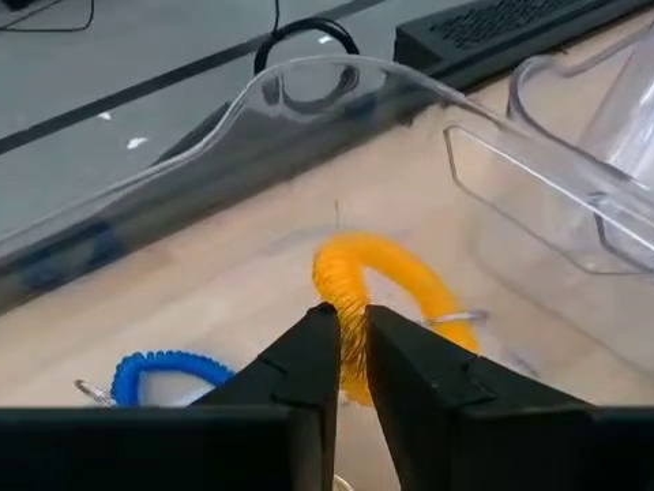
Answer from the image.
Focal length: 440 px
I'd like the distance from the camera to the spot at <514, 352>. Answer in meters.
0.213 m
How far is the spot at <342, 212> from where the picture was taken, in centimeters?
25.5 cm
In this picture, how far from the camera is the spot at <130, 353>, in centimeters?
21.1 cm
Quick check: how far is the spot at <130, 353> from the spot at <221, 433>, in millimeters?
201 mm
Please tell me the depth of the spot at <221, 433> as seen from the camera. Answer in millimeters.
36 mm
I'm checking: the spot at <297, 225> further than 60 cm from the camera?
no
